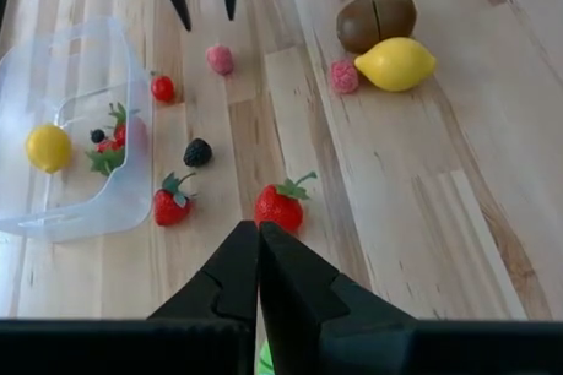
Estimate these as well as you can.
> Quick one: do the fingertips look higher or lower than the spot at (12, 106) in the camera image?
Lower
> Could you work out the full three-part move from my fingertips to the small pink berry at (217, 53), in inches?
left 0.8, up 1.3, forward 12.2
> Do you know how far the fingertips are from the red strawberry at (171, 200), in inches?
9.2
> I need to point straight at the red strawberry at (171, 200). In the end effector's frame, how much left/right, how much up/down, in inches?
left 2.3, down 3.2
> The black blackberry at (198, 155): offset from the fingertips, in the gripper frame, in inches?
left 1.5, down 1.9, forward 9.3
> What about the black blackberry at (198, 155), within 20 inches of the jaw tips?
Yes
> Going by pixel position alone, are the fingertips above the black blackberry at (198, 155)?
No
